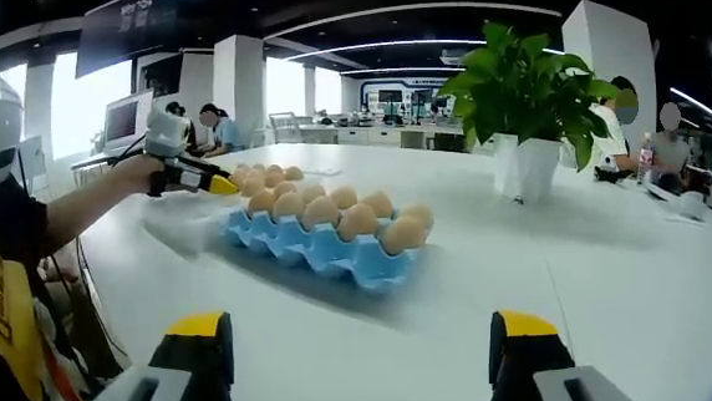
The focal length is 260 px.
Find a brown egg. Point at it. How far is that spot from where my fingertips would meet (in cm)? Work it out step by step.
Where the fingertips would meet: pixel (383, 299), depth ≈ 12.8 cm
Brown egg: pixel (405, 233), depth ≈ 23.9 cm
Forward = object depth − fingertip depth = 23.9 − 12.8 = 11.1 cm
Right of the fingertips ≈ 2.9 cm
Down from the fingertips ≈ -1.7 cm
Distance = √(forward² + right² + down²) = √(11.1² + 2.9² + (-1.7)²) = 11.6 cm
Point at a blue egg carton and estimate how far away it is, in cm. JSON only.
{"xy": [377, 272], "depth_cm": 22.8}
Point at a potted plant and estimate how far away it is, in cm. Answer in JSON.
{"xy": [524, 96], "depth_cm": 38.1}
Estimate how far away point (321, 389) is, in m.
0.125
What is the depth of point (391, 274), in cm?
22.3
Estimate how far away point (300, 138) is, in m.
3.029
